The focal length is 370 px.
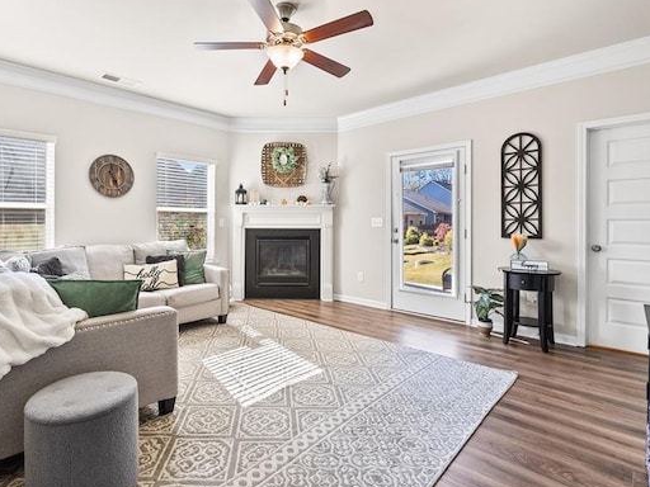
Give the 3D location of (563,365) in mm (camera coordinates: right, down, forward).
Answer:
(1940, 1002, 3243)

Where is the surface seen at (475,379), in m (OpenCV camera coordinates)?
(1.10, 1.00, 2.87)

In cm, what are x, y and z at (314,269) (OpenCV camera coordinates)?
(-18, 38, 560)

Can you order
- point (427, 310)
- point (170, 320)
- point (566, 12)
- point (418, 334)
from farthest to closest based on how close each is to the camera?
1. point (427, 310)
2. point (418, 334)
3. point (566, 12)
4. point (170, 320)

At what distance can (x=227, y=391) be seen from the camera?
8.41ft

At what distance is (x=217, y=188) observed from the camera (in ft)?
18.0

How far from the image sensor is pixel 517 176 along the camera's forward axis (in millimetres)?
4037

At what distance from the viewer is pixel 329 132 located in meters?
5.61

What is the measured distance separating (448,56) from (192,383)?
11.8ft

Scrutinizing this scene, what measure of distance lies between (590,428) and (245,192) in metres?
4.66

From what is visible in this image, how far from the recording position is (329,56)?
11.4 feet

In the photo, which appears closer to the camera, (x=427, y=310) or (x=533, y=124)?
(x=533, y=124)

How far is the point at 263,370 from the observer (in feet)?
9.57

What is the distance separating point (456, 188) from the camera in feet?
14.7

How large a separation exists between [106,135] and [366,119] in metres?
3.35

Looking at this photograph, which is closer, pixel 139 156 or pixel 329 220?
pixel 139 156

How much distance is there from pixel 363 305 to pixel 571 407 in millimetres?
3000

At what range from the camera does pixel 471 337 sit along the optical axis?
3940 millimetres

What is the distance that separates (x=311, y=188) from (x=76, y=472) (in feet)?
15.4

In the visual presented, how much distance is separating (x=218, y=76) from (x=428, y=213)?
293cm

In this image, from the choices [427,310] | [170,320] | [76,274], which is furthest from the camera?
[427,310]

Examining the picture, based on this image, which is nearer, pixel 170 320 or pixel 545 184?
pixel 170 320

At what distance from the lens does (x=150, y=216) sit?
471 cm
